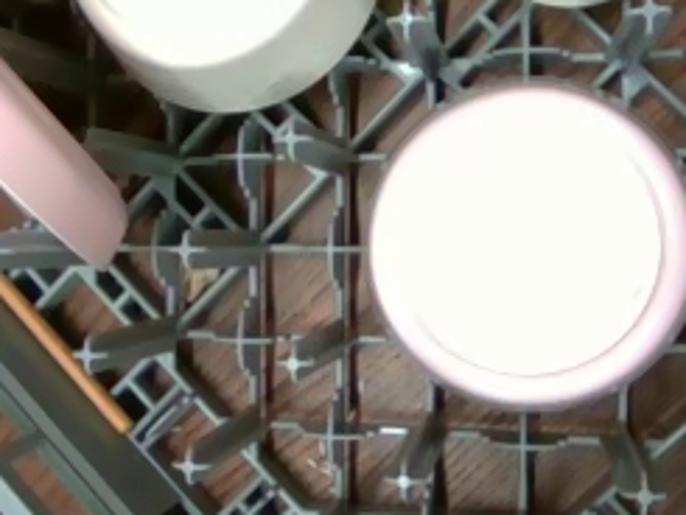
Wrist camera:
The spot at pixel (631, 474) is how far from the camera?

The photo places the spot at pixel (631, 474) at a depth of 33.1 cm.

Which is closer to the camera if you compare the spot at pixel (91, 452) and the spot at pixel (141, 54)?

The nearer to the camera, of the spot at pixel (91, 452) and the spot at pixel (141, 54), is the spot at pixel (141, 54).

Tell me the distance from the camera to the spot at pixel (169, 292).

The camera is separated from the spot at pixel (169, 292) by 39.4 cm.

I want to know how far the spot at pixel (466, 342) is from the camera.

Judging by eye, the spot at pixel (466, 342) is 28.9 cm from the camera.

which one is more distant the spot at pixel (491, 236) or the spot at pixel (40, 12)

Comparing the spot at pixel (491, 236) with the spot at pixel (40, 12), the object at greater depth is the spot at pixel (40, 12).

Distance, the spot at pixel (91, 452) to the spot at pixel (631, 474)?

The spot at pixel (91, 452) and the spot at pixel (631, 474) are 20.9 cm apart.

